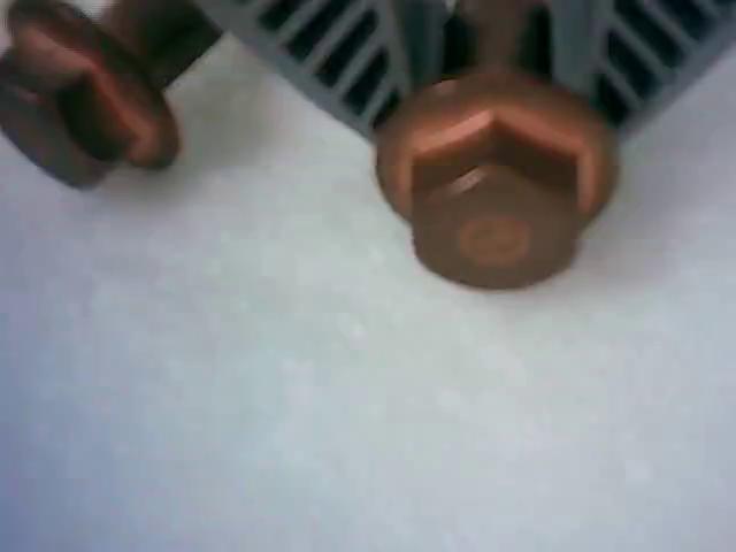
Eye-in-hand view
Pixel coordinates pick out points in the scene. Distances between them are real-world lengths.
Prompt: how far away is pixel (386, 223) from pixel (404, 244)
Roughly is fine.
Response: approx 8 mm

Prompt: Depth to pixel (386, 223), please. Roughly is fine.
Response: The depth is 130 mm.

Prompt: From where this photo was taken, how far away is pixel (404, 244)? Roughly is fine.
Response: 133 mm.

